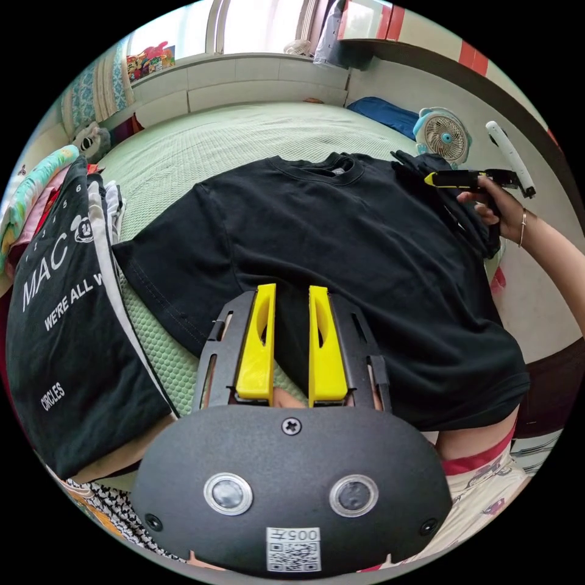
Work out how far the surface at 145,253 is from the camera's viewpoint. (in centimeters)
Answer:
Looks like 17.9 centimetres.
Compute the norm of the vector from the surface at 191,384 to the surface at 217,258. (in centimeters)
Answer:
Best guess: 15.0 centimetres.
From where this photo was taken, how far away is the surface at 284,191 (centimeters)?
Answer:
Roughly 25.5 centimetres from the viewpoint.
What depth does the camera see the surface at 217,258 at (centimeters)?
Answer:
Estimated at 19.2 centimetres.
From the camera's point of view, is the surface at 191,384 or the surface at 244,148 farther away?
Answer:
The surface at 244,148 is farther.
For this image, is the surface at 200,232 less than 10 centimetres away from the camera?
Answer:
no
